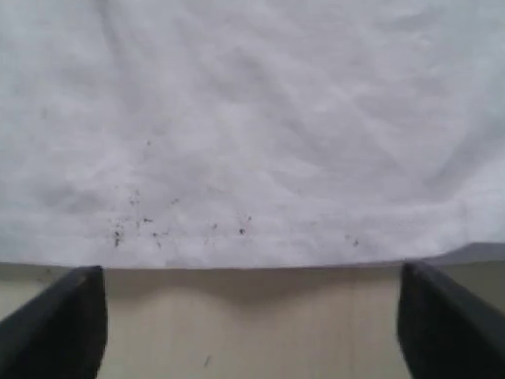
1. Should the TCP slide left or right to align with the white cloth at (x=143, y=111)?
[a] right
[b] left
[b] left
2. How far ahead of the fingertips is the white cloth at (x=143, y=111), measured along the gripper's pointing direction?
[a] 0.089 m
[b] 0.777 m
[c] 0.183 m
[d] 0.377 m
[a] 0.089 m
3. State the up/down offset of the white cloth at (x=143, y=111) from the gripper's pointing line in the gripper frame.
[a] 0.026 m up
[b] 0.026 m down
[a] 0.026 m up
